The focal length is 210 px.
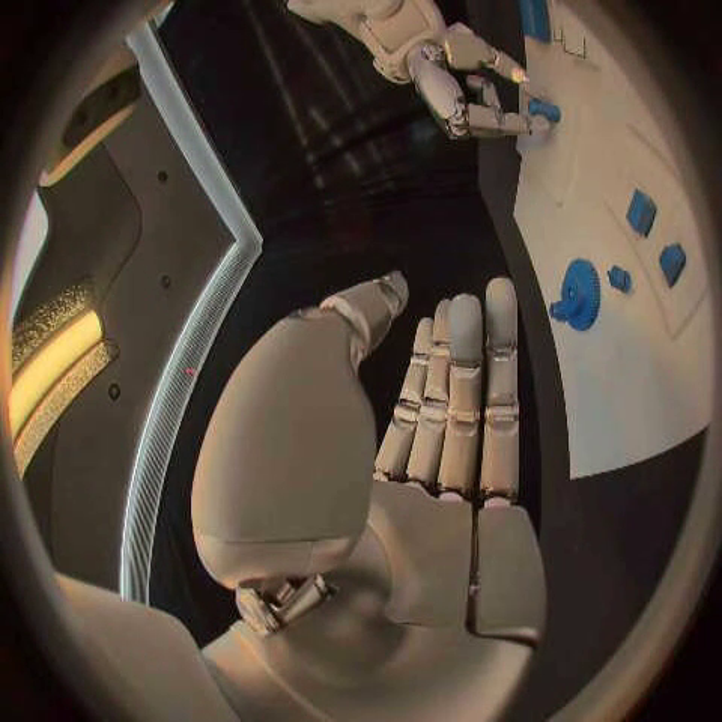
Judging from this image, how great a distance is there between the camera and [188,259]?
1.104 m

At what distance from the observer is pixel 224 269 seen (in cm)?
131.6

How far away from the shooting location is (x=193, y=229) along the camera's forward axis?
1.092 m

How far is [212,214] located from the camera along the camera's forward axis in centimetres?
119.9

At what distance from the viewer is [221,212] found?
1.249 metres

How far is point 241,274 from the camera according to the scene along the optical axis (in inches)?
55.56

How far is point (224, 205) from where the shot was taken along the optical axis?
125.9 cm

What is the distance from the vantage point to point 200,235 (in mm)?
1150

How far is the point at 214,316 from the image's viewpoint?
1277 mm
